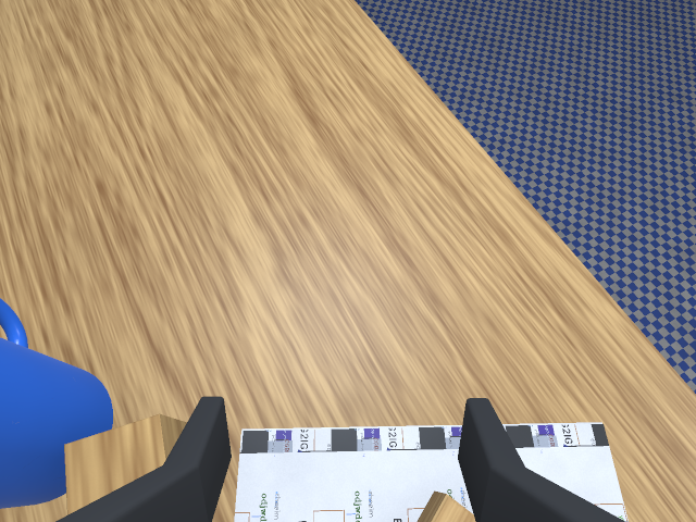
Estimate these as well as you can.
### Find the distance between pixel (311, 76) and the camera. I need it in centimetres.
The depth is 42.1 centimetres.

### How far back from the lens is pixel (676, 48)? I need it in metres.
Roughly 1.376 metres.

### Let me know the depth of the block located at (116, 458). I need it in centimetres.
That's 23.0 centimetres.

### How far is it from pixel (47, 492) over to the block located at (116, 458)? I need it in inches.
Close to 2.2 inches.

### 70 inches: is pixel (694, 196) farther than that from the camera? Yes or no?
No.

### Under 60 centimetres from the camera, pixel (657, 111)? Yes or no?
No.

